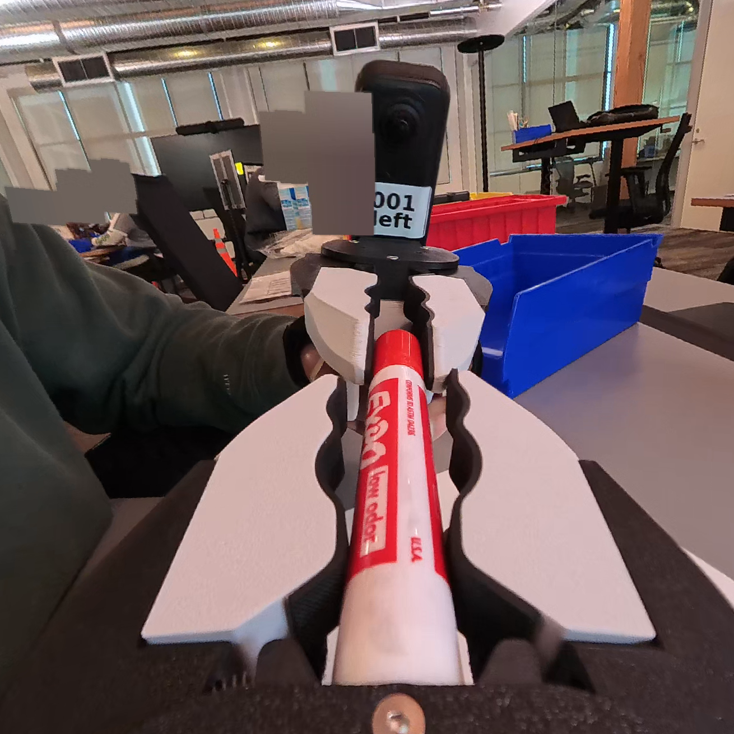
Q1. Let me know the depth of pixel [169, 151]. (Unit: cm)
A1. About 522.7 cm

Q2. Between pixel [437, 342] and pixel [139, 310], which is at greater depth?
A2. Pixel [139, 310]

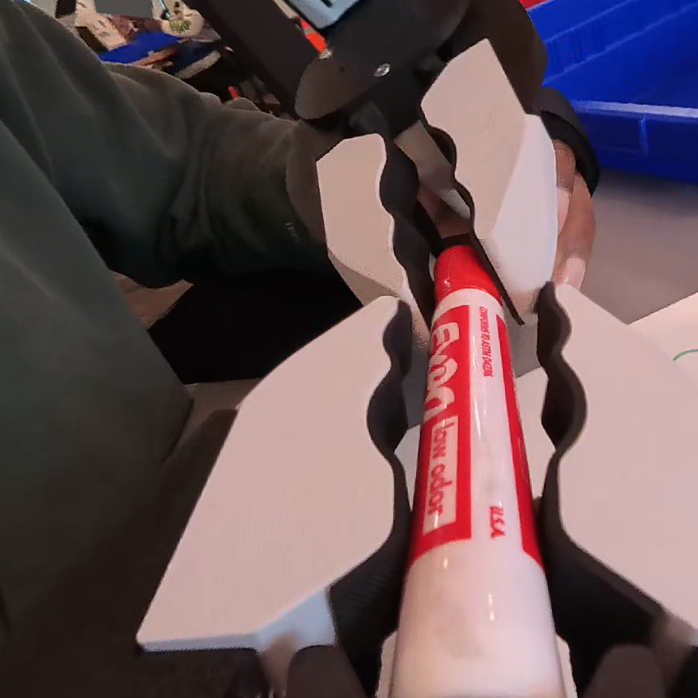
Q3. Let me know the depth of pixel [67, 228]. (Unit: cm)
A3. About 33.2 cm

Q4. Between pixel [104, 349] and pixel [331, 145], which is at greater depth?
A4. Pixel [104, 349]

